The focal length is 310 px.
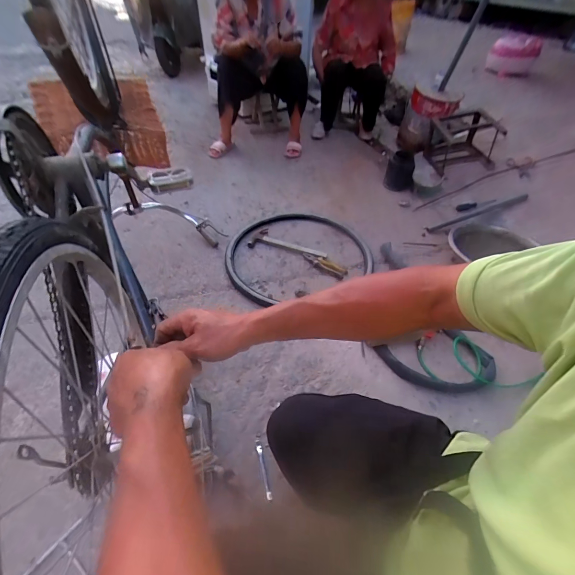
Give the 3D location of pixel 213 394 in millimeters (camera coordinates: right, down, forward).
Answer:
(-204, 293, 839)

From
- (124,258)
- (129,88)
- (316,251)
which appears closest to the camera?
(124,258)

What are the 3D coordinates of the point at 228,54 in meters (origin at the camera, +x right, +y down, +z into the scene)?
(-0.334, -1.314, 1.720)

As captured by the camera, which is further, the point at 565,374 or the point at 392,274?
the point at 392,274

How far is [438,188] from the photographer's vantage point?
1735 mm

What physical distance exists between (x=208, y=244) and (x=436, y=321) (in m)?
1.068

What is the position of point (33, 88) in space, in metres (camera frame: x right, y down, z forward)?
(-0.771, -0.604, 0.928)

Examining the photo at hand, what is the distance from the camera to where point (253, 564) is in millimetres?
416

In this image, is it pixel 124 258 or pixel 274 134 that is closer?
pixel 124 258

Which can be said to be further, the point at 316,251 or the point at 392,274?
the point at 316,251

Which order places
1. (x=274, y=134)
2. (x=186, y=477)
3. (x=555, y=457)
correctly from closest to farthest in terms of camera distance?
(x=186, y=477)
(x=555, y=457)
(x=274, y=134)

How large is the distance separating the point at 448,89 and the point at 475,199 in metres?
1.003

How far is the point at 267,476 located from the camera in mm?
706

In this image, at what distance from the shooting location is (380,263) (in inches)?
50.58

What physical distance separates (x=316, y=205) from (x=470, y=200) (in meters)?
0.861

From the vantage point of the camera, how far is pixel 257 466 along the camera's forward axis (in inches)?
28.41

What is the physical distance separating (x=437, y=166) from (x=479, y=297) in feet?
6.180

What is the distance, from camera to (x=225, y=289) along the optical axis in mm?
1141

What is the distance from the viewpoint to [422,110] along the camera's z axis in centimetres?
192.7

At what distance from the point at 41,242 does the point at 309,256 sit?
106.7 centimetres

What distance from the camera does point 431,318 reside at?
1.213ft

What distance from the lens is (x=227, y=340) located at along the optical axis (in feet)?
1.277

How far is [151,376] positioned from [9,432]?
75.9 centimetres
